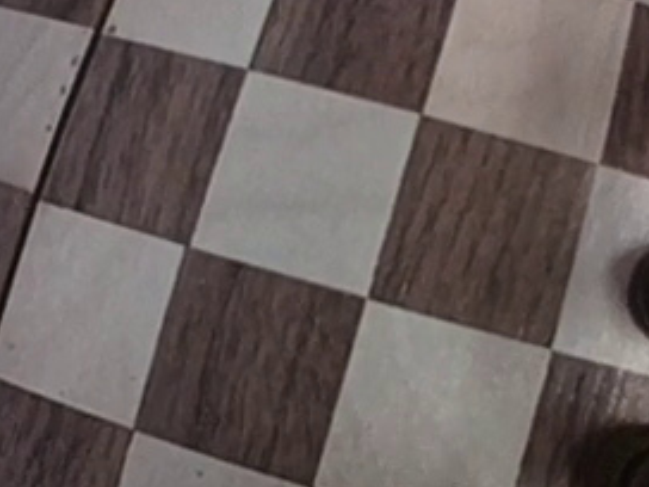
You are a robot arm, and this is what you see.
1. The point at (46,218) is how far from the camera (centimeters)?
Approximately 13.3 centimeters.
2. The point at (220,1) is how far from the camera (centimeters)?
Approximately 13.5 centimeters.
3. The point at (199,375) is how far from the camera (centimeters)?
Approximately 12.6 centimeters.
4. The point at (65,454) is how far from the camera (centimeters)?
Approximately 12.6 centimeters.
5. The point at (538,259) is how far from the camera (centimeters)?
Approximately 12.3 centimeters.
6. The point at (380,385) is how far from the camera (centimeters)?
Approximately 12.3 centimeters.
